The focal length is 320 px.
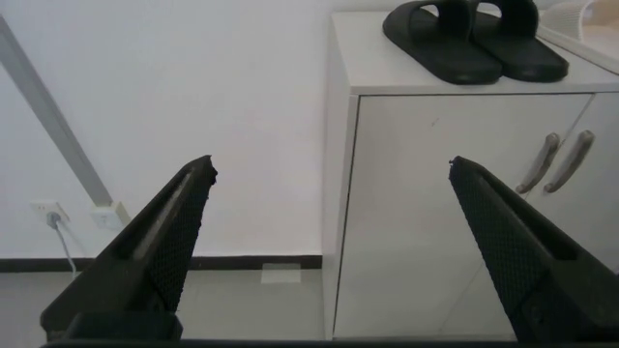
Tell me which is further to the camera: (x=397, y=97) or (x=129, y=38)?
(x=129, y=38)

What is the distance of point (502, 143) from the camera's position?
0.340 metres

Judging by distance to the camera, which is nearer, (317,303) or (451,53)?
(451,53)

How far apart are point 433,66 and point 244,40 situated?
13.22 inches

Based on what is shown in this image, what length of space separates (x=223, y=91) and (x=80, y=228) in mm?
573

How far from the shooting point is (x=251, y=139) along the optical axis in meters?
0.639

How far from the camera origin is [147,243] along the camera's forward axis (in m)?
0.086

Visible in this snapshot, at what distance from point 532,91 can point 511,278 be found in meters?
0.285

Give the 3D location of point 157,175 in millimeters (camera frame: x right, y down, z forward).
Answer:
(-333, -4, 697)

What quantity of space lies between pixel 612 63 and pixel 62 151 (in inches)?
34.25

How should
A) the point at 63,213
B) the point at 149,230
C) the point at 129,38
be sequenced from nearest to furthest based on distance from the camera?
1. the point at 149,230
2. the point at 129,38
3. the point at 63,213

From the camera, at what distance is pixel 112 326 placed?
0.202ft

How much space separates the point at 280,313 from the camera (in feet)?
2.782

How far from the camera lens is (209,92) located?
22.58 inches

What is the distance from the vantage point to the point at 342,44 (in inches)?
14.52

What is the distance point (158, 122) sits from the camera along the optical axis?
610 mm

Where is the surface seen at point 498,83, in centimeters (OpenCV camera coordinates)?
(18.3, -9.0, 30.0)
